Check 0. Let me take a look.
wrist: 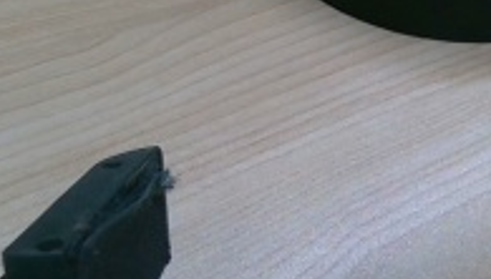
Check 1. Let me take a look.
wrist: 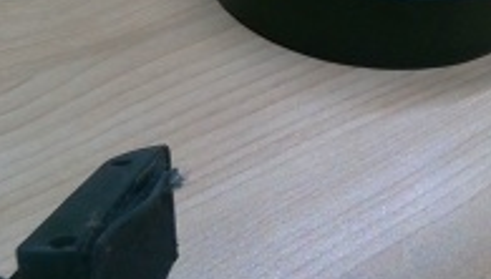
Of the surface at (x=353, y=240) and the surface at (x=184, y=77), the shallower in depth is the surface at (x=353, y=240).
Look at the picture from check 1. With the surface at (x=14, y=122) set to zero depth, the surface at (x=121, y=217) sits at -11 centimetres.
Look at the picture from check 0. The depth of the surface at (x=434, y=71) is 19 centimetres.
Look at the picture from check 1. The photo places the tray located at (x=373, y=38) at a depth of 19 centimetres.
